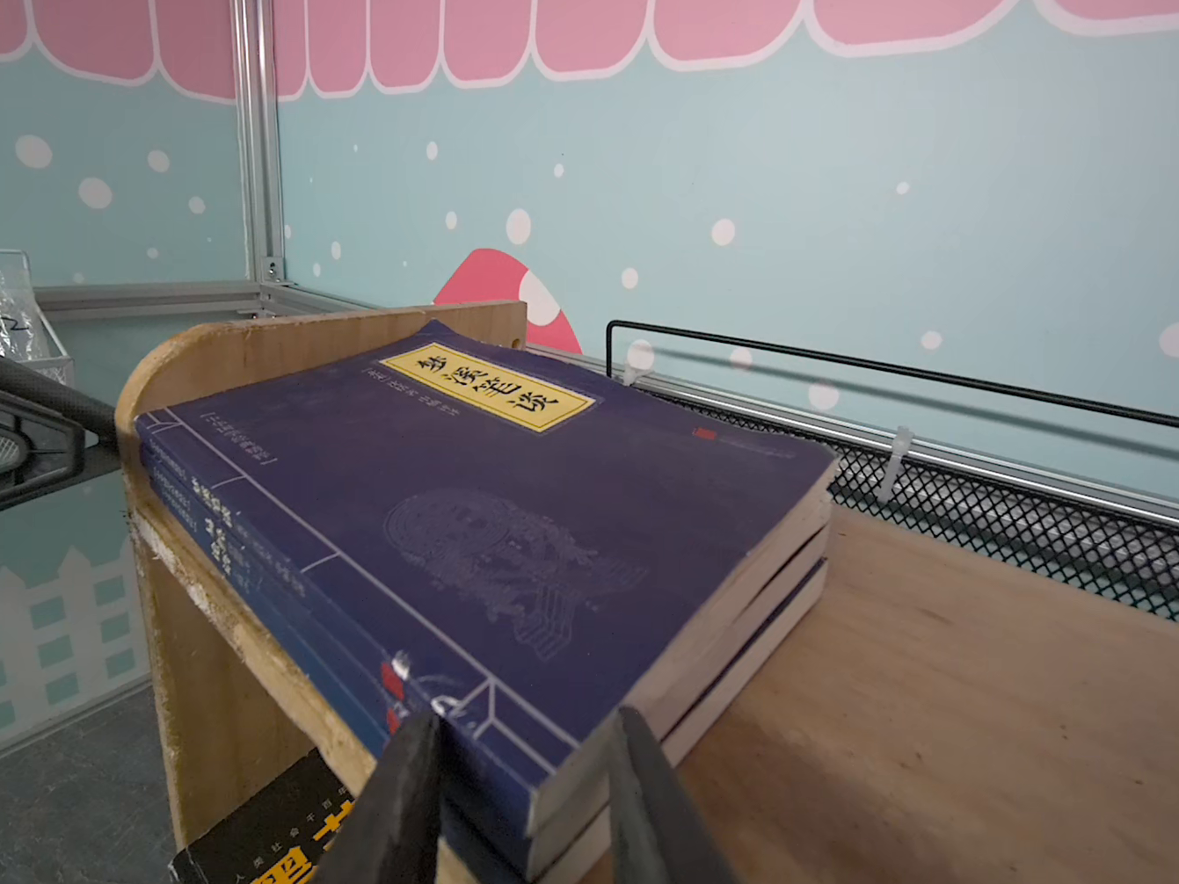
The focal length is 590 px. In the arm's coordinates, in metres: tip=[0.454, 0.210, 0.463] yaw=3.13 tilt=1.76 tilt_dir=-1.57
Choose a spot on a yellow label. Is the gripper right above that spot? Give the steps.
Yellow label: pixel (488, 386)
Going straight down, the gripper lands at: (516, 754)
Offset right in the picture ≈ -0.013 m
Offset up in the picture ≈ 0.139 m
Picture right, in the arm's axes = (cos(yaw), sin(yaw)) = (cos(3.13), sin(3.13)) = (-1.000, 0.012)
Picture up, in the arm's axes = (-sin(yaw), cos(yaw)) = (-0.012, -1.000)
Move = offset right × picture right + offset up × picture up = -0.013 × (-1.000, 0.012) + 0.139 × (-0.012, -1.000) = (0.011, -0.139) m
Goal = tip + move = (0.454, 0.210) + (0.011, -0.139) = (0.465, 0.071) m
Length of the move = √(0.011² + (-0.139)²) = 0.139 m
Lined up (within 0.02 m)? 0.139 ≥ 0.02, so no
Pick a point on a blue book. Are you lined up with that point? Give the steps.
Blue book: pixel (512, 539)
Going straight down, the gripper lands at: (516, 754)
Offset right in the picture ≈ -0.002 m
Offset up in the picture ≈ 0.046 m
Picture right, in the arm's axes = (cos(yaw), sin(yaw)) = (cos(3.13), sin(3.13)) = (-1.000, 0.012)
Picture up, in the arm's axes = (-sin(yaw), cos(yaw)) = (-0.012, -1.000)
Move = offset right × picture right + offset up × picture up = -0.002 × (-1.000, 0.012) + 0.046 × (-0.012, -1.000) = (0.001, -0.046) m
Goal = tip + move = (0.454, 0.210) + (0.001, -0.046) = (0.455, 0.164) m
Length of the move = √(0.001² + (-0.046)²) = 0.046 m
Lined up (within 0.02 m)? 0.046 ≥ 0.02, so no
